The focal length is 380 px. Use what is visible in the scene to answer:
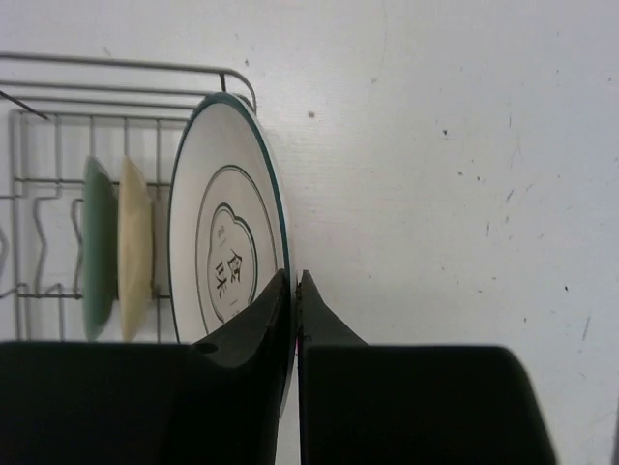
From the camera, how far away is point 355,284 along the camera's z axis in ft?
1.340

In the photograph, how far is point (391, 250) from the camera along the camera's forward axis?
40.9 cm

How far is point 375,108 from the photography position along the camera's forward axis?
15.51 inches

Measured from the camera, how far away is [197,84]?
37.5 cm

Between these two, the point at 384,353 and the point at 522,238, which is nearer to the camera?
the point at 384,353

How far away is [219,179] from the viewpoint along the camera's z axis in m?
0.205

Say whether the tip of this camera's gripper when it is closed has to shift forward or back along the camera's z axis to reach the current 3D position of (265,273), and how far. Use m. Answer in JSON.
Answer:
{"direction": "forward", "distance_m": 0.030}

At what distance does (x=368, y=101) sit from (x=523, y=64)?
17.5 cm

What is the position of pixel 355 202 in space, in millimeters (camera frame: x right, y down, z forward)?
(48, -37, 402)

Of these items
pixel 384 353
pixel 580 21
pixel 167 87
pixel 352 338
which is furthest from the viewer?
pixel 580 21

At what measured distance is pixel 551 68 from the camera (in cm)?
40.7

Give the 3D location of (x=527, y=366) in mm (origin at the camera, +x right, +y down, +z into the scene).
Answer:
(256, 151, 441)

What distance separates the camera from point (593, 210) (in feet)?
1.403

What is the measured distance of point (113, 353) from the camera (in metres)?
0.034

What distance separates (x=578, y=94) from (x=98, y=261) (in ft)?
1.643

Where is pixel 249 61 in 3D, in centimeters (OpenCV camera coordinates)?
(-6.1, -17.7, 37.7)

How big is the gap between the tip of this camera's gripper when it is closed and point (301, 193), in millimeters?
255

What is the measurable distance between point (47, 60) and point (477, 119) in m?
0.436

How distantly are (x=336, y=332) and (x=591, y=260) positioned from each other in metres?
0.472

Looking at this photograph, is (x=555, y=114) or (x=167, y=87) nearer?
(x=167, y=87)

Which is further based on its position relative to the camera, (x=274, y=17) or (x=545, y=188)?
(x=545, y=188)

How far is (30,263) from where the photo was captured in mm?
378

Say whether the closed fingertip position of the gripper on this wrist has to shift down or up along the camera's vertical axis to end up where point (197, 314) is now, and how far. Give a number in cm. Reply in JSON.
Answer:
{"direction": "down", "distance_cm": 3.1}

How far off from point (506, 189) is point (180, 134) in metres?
0.353

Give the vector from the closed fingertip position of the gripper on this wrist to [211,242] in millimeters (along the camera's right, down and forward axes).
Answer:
(-52, -14, 73)

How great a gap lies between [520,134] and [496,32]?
11.0 centimetres

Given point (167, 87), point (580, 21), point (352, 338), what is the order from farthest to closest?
point (580, 21) → point (167, 87) → point (352, 338)
